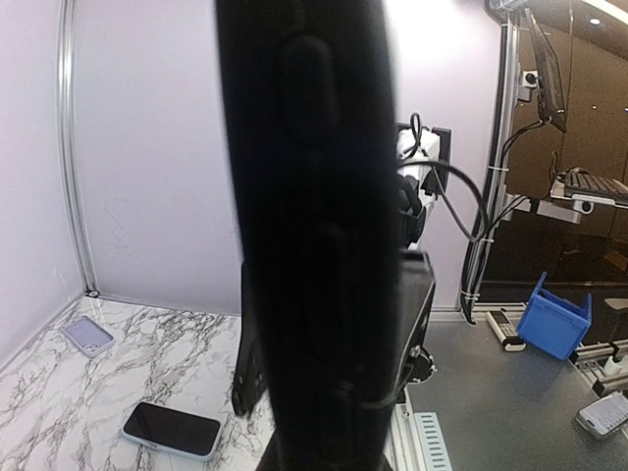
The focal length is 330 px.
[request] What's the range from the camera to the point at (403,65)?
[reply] 586 millimetres.
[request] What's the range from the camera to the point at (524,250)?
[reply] 2479 millimetres.
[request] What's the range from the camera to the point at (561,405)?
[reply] 453 millimetres.
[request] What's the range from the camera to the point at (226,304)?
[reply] 799 millimetres.
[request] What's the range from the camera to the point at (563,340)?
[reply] 555 millimetres.
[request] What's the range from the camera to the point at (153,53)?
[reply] 589 millimetres.
